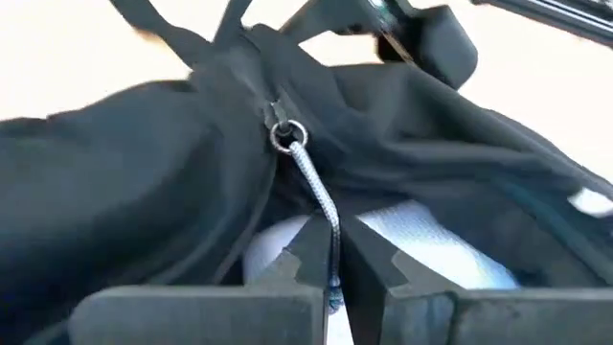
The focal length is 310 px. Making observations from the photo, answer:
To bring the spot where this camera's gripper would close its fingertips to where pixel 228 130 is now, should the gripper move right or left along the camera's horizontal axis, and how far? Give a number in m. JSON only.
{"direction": "left", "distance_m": 0.045}

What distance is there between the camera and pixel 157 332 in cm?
3.5

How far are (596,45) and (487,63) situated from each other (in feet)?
0.74

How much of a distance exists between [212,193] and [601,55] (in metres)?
0.56

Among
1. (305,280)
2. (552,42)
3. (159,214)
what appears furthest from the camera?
(552,42)

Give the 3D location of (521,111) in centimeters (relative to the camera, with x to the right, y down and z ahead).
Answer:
(23.5, -6.7, 33.3)

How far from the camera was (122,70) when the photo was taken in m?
0.22

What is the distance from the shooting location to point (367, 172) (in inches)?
5.58

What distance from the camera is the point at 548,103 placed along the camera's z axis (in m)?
0.35

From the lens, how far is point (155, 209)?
128 millimetres

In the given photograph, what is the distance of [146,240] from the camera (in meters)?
0.13

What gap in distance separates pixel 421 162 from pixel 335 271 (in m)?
0.07

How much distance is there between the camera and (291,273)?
0.207ft

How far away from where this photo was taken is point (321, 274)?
0.06m

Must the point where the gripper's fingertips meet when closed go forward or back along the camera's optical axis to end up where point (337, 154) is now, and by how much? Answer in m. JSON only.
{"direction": "forward", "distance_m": 0.029}

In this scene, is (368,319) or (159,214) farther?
(159,214)

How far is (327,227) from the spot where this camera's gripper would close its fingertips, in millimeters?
20

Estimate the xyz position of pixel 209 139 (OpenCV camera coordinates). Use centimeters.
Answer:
(-4.2, -1.5, 13.9)

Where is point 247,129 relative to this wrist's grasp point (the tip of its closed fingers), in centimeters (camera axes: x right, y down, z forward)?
(-3.6, -3.8, 3.1)

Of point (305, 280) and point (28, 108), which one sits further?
point (28, 108)

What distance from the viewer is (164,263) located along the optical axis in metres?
0.13

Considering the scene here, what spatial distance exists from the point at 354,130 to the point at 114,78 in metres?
0.18

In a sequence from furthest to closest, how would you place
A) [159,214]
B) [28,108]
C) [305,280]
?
[28,108], [159,214], [305,280]

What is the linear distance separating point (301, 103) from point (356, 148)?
0.103ft

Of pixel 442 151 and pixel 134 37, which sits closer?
pixel 442 151

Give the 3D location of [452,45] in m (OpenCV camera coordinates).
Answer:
(0.075, -0.065, 0.157)
